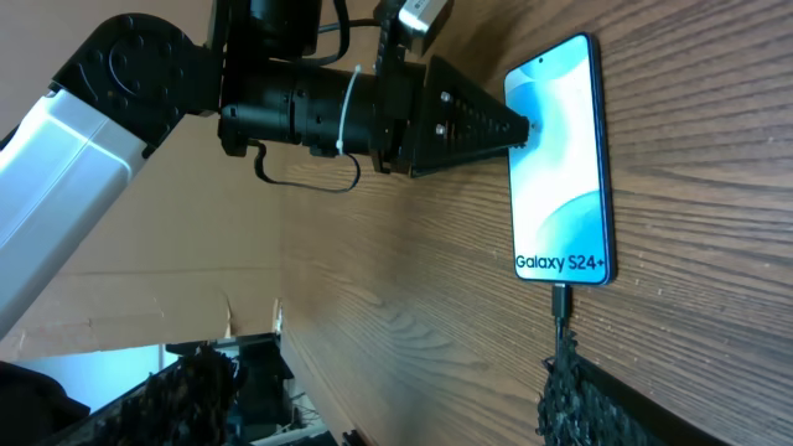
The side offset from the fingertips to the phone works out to 110 mm to the right.
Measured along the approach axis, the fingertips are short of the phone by 178 mm.
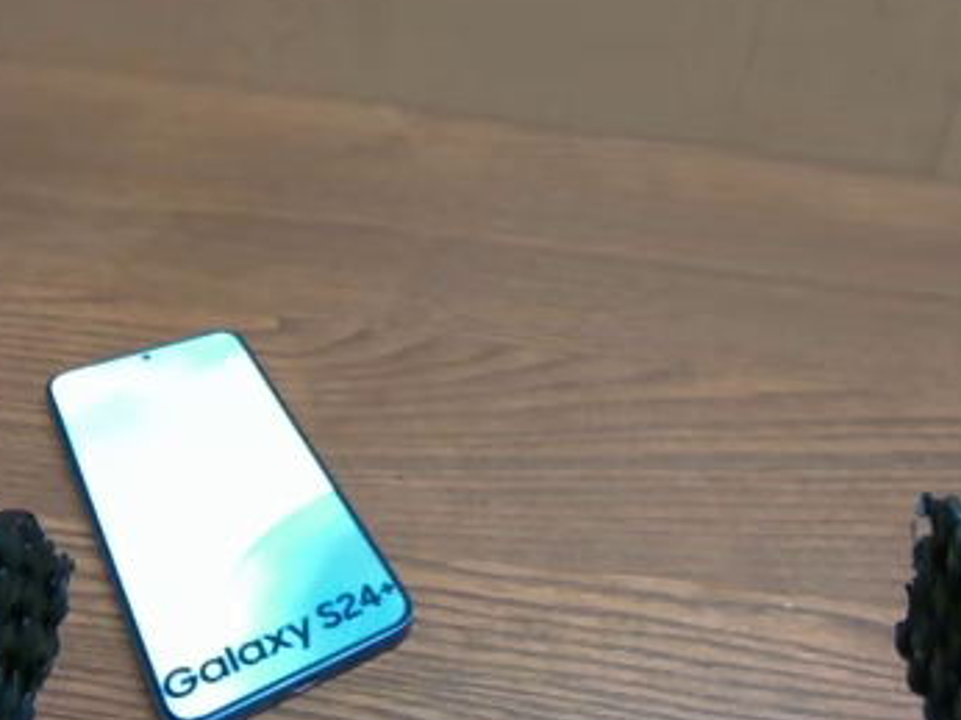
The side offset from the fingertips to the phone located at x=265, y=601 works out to 67 mm to the left.
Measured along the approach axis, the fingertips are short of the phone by 121 mm.
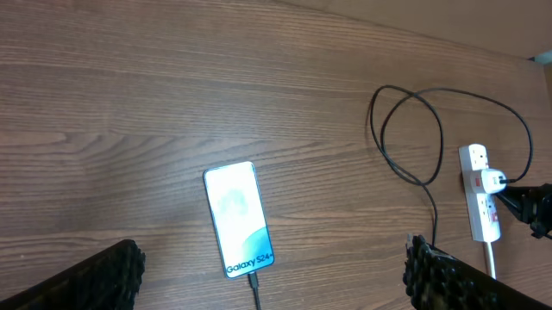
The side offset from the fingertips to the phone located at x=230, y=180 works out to 68 mm to the left.
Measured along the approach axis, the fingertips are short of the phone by 283 mm.
